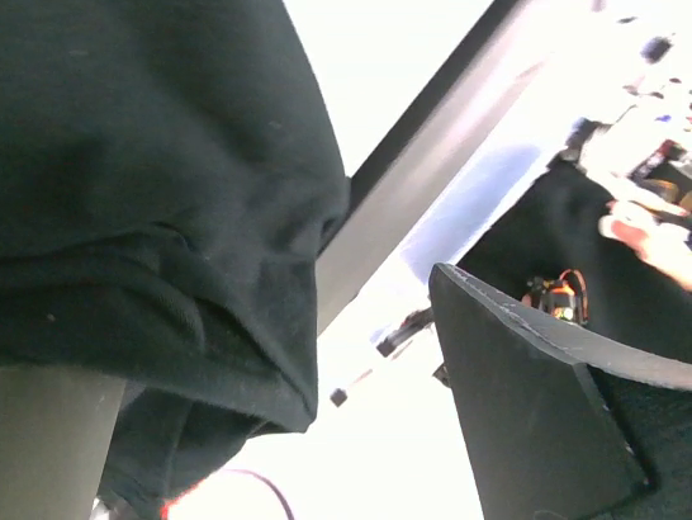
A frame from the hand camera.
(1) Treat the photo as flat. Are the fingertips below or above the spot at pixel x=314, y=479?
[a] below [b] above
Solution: b
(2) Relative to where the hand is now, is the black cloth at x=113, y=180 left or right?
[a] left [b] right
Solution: a
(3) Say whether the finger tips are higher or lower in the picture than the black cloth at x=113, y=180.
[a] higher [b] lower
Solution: b
